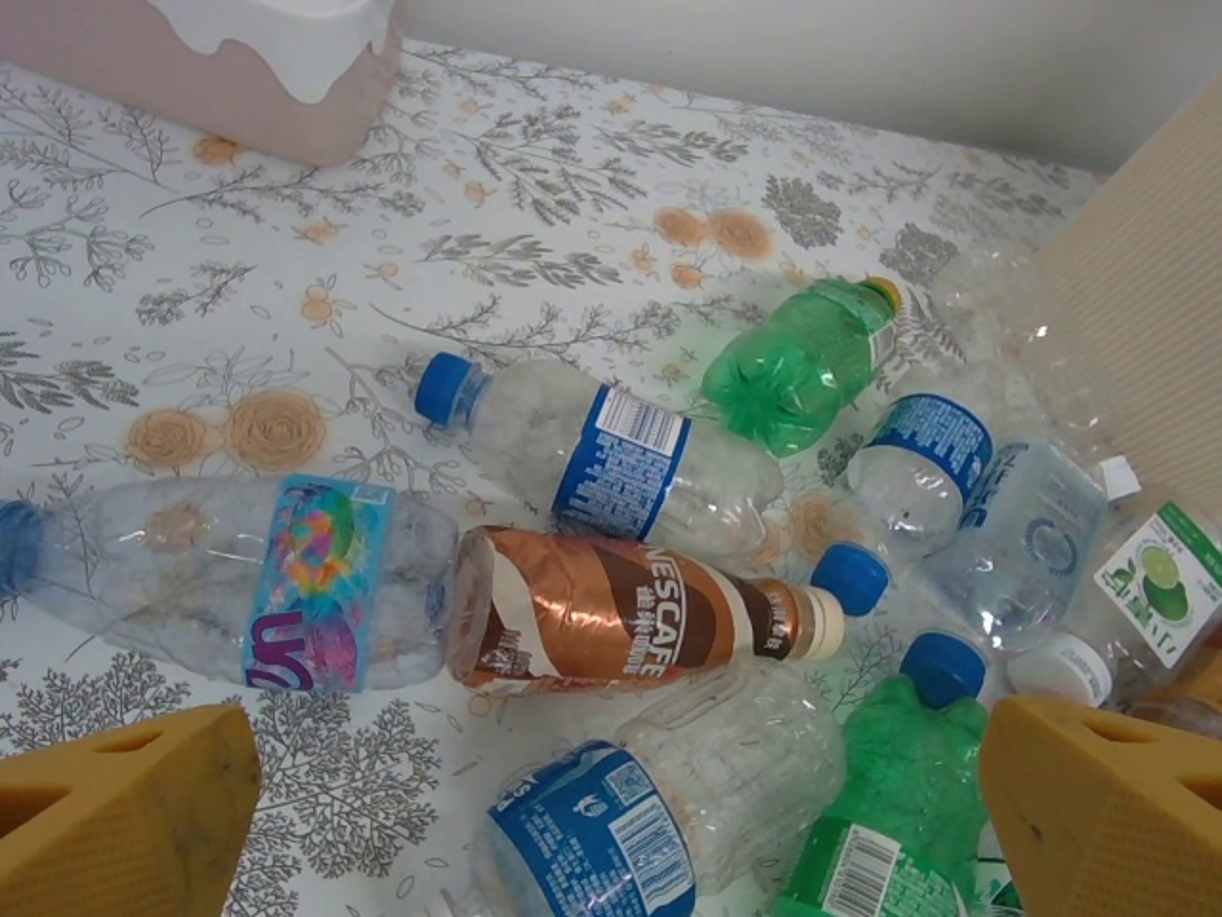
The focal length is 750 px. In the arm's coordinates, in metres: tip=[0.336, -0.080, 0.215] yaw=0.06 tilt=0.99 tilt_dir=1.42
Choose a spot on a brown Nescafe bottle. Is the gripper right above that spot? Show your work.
Brown Nescafe bottle: at (631, 612)
Spot straight below the gripper: (448, 831)
Offset right in the picture ≈ 0.051 m
Offset up in the picture ≈ 0.067 m
Picture right, in the arm's axes = (cos(yaw), sin(yaw)) = (cos(0.06), sin(0.06)) = (0.998, 0.060)
Picture up, in the arm's axes = (-sin(yaw), cos(yaw)) = (-0.060, 0.998)
Move = offset right * picture right + offset up * picture up = 0.051 * (0.998, 0.060) + 0.067 * (-0.060, 0.998) = (0.047, 0.070) m
Goal = tip + move = (0.336, -0.080) + (0.047, 0.070) = (0.383, -0.010) m
Length of the move = sqrt(0.047^2 + 0.070^2) = 0.084 m
Lined up (within 0.02 m)? 0.084 >= 0.02, so no
